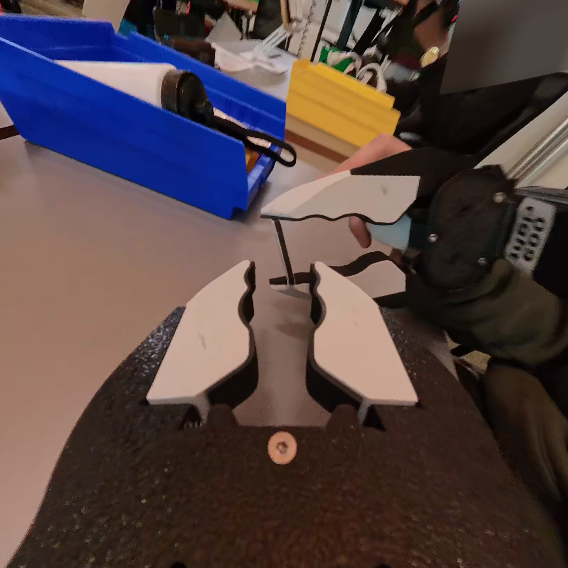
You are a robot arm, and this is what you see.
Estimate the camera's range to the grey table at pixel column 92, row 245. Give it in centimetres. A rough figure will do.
About 23 centimetres.
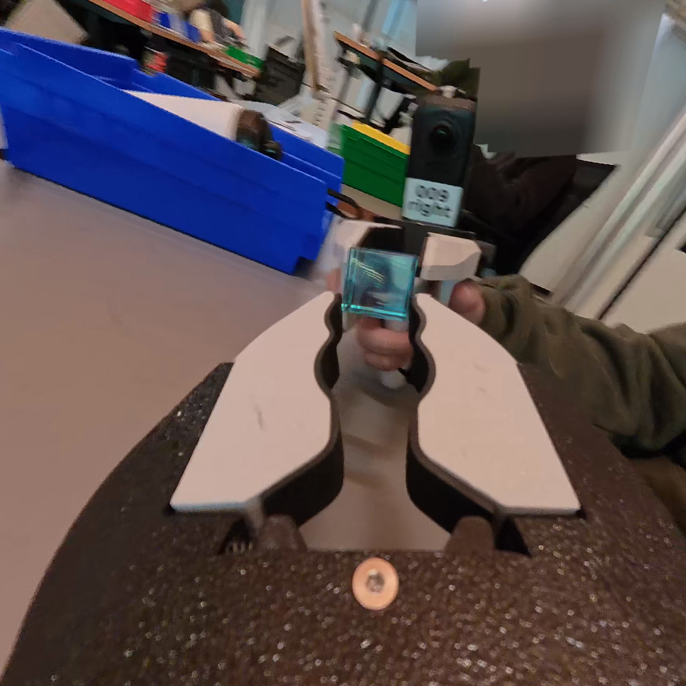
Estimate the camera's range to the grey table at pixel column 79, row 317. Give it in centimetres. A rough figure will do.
About 24 centimetres.
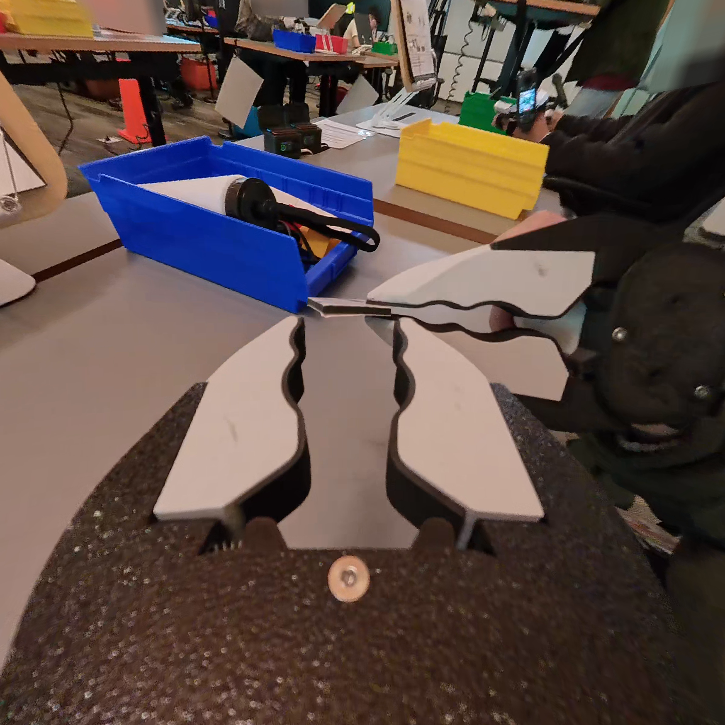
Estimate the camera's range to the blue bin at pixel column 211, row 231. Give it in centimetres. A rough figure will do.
About 34 centimetres.
